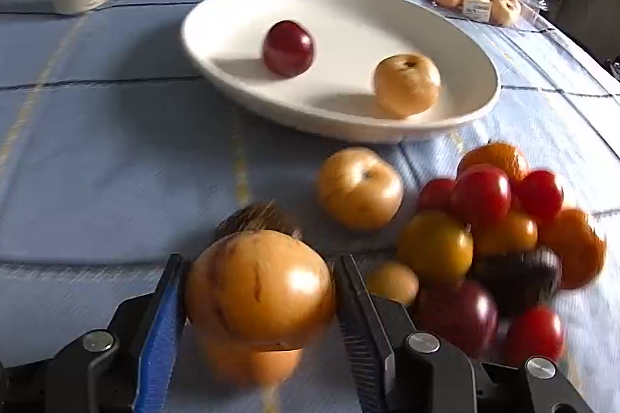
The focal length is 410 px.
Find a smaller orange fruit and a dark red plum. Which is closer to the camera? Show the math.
Smaller orange fruit: pixel (253, 362), depth ≈ 13.0 cm
Dark red plum: pixel (289, 49), depth ≈ 28.2 cm
Compare the depths: 13.0 < 28.2
Answer: smaller orange fruit
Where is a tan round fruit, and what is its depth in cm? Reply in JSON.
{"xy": [406, 84], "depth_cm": 25.2}
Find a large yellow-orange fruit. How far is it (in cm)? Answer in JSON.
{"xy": [260, 285], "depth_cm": 10.0}
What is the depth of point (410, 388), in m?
0.067
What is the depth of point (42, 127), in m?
0.254
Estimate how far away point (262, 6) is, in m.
0.375
